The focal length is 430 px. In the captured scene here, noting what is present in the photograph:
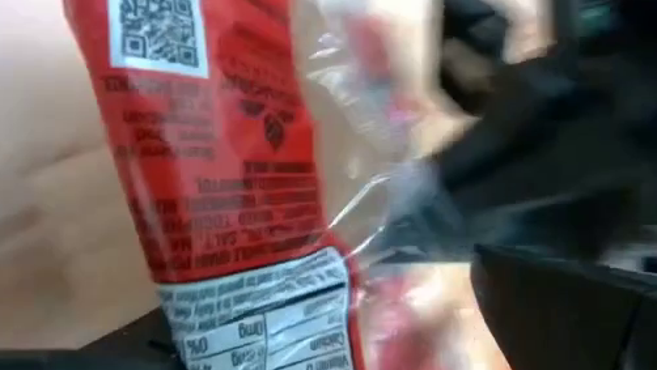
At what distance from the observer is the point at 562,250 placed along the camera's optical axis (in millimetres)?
132

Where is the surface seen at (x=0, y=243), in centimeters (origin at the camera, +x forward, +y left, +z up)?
(9.3, 7.3, -1.3)

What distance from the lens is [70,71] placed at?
10.5cm

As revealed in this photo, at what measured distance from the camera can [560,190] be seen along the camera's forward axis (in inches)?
4.67

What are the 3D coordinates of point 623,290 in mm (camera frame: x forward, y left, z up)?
(62, -44, -16)

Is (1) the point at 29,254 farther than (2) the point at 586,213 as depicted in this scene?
No

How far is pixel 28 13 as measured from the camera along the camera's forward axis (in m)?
0.099

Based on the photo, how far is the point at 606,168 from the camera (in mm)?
115

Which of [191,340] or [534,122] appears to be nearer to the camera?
[191,340]

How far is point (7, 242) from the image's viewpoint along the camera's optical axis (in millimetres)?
94

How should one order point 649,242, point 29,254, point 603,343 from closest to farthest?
1. point 603,343
2. point 29,254
3. point 649,242

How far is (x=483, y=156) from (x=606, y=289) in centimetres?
7.0

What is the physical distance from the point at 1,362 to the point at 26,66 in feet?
0.281

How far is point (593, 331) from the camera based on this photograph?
0.062 meters

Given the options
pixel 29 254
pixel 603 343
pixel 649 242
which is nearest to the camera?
pixel 603 343

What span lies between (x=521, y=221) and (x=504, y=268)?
5.1 cm

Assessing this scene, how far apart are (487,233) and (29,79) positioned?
0.432 feet

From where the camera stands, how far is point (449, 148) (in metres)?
0.138

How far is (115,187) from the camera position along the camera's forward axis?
11.3 cm

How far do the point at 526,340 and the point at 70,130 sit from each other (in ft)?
0.372

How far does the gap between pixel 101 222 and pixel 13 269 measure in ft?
0.071

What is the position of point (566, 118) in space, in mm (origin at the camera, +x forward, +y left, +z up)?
(122, -69, 19)

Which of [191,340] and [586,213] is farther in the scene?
[586,213]
